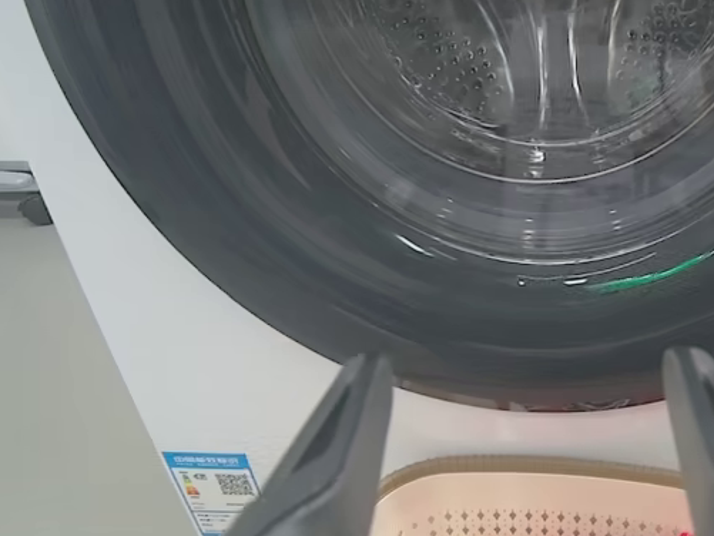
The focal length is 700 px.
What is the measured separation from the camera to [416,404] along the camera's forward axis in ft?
1.61

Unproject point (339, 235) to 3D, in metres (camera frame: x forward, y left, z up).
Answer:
(0.422, 0.008, 0.018)

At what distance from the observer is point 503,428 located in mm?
486

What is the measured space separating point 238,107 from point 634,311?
24.8 centimetres

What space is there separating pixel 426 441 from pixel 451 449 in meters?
0.02

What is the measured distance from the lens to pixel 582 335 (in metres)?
0.39

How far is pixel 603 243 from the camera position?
0.38 metres

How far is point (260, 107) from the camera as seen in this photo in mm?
409

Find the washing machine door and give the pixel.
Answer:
[546, 34]

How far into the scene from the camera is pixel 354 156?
41.7cm

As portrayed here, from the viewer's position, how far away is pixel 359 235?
42.0cm

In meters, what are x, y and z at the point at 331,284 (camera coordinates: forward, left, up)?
(0.433, 0.013, -0.010)

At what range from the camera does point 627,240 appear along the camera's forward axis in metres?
0.38
